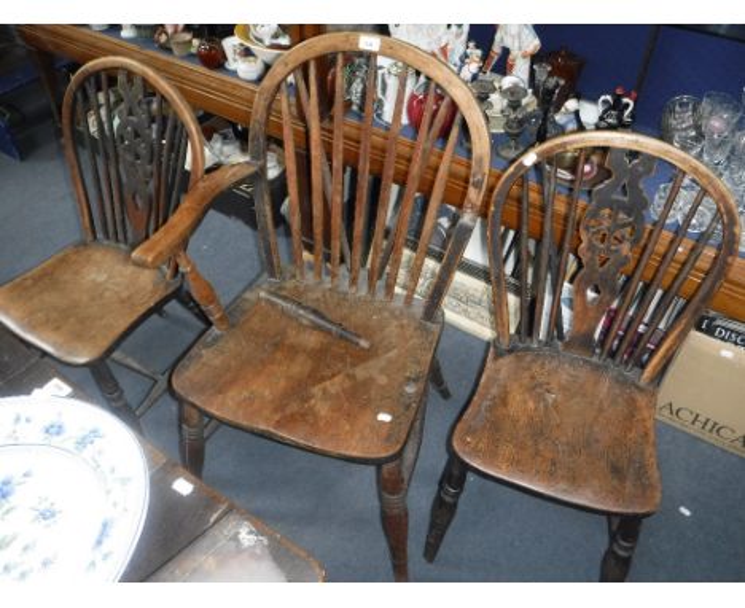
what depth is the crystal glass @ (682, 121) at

Roughly 185.8 centimetres.

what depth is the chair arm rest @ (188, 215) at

Roughly 156.8 centimetres.

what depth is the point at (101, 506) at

Roughly 134.1 centimetres.

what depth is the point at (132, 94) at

Roughly 177.5 centimetres.

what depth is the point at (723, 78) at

Roughly 187.1 centimetres.

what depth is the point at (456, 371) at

Roughly 228.4 centimetres.

